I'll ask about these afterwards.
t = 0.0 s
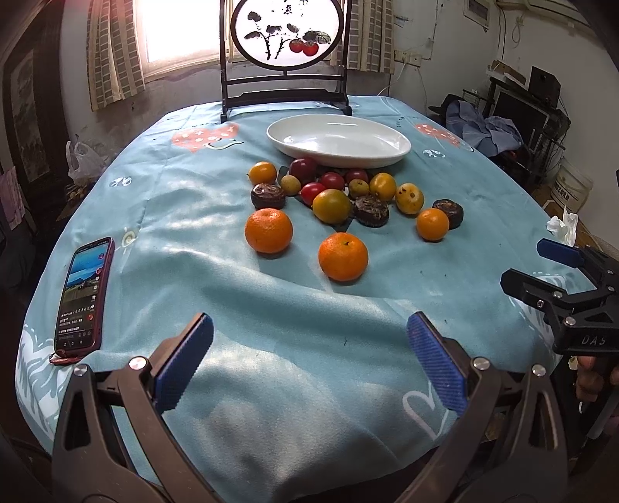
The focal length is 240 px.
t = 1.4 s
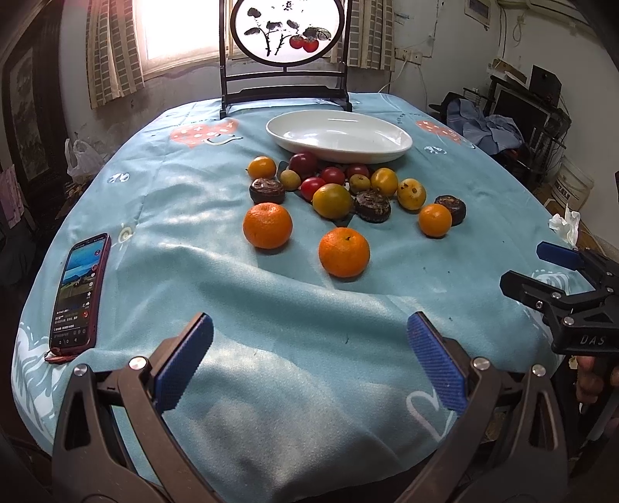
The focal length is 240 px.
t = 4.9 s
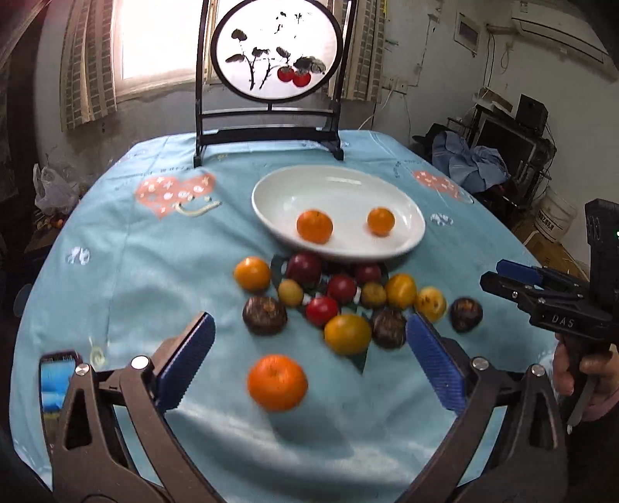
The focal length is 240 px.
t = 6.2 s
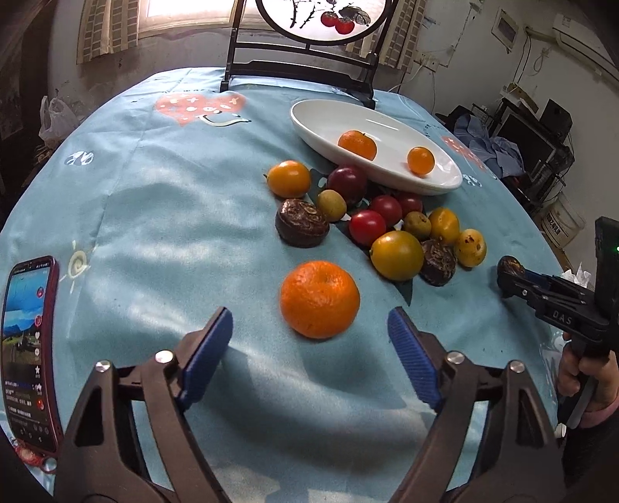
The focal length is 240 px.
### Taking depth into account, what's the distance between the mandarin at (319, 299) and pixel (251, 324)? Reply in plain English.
Somewhere around 48 millimeters.

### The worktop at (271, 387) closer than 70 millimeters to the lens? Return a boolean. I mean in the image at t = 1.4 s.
False

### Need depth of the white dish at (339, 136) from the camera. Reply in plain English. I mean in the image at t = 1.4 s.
Depth: 420 millimeters.

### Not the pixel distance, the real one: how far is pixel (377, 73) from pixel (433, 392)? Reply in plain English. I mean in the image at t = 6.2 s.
The distance is about 1338 millimeters.

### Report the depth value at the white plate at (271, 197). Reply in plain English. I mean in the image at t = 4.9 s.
Around 359 millimeters.

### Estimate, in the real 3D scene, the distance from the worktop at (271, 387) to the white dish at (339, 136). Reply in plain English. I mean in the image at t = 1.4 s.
I'd say 425 millimeters.

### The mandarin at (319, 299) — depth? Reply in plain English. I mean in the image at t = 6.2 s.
It's 118 millimeters away.

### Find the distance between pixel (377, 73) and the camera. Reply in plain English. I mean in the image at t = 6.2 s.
Looks like 961 millimeters.

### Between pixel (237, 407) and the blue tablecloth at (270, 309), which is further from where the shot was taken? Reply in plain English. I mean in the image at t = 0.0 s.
The farther one is the blue tablecloth at (270, 309).

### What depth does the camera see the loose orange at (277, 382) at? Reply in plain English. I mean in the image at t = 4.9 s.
Its depth is about 146 millimeters.

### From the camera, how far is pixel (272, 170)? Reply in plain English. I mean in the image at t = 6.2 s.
About 201 millimeters from the camera.

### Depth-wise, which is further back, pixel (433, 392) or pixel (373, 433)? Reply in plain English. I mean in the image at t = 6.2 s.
Pixel (373, 433) sits farther back.

